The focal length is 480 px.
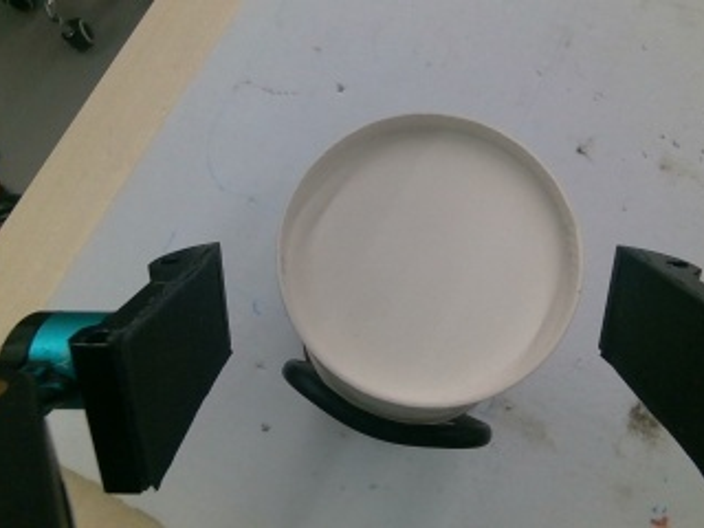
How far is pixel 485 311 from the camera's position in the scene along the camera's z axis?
0.268 feet

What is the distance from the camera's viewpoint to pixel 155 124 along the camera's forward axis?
13.01 inches

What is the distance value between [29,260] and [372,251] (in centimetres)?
31.5

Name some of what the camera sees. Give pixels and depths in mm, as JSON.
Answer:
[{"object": "white cup", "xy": [430, 289], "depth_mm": 83}, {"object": "white mat", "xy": [674, 97], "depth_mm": 288}]

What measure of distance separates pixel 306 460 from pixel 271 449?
2.0 cm

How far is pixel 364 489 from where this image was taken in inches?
10.08

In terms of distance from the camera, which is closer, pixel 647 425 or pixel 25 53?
pixel 647 425

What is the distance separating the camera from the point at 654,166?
280 millimetres

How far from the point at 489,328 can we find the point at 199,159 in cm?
26.5

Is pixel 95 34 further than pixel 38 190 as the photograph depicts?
Yes

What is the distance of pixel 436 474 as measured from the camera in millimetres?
254

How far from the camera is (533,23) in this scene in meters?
0.306

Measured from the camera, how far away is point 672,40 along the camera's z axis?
296 millimetres

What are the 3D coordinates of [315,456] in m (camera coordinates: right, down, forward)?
(-0.020, 0.105, 0.262)

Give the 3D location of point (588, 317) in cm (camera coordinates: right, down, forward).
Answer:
(13.4, 3.1, 26.5)

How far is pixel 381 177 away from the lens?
0.293ft

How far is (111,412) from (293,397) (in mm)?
206

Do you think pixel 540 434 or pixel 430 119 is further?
pixel 540 434
